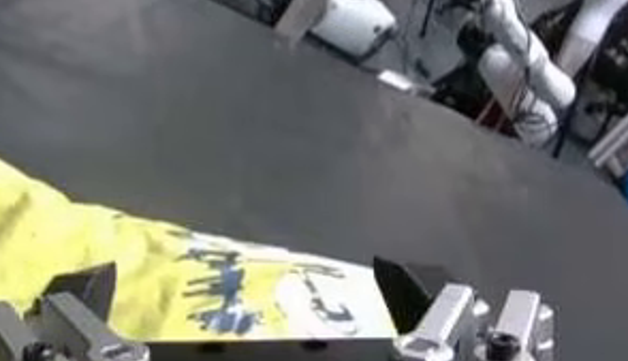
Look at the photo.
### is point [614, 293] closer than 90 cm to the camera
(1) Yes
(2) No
1

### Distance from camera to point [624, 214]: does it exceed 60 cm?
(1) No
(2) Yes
2

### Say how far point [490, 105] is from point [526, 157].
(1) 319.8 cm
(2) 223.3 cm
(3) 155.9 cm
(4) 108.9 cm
3

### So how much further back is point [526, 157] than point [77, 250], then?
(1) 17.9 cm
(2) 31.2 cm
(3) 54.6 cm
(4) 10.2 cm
3

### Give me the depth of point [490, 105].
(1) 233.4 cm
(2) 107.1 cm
1

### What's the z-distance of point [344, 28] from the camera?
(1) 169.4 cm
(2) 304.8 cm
2

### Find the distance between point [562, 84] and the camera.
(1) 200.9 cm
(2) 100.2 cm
1

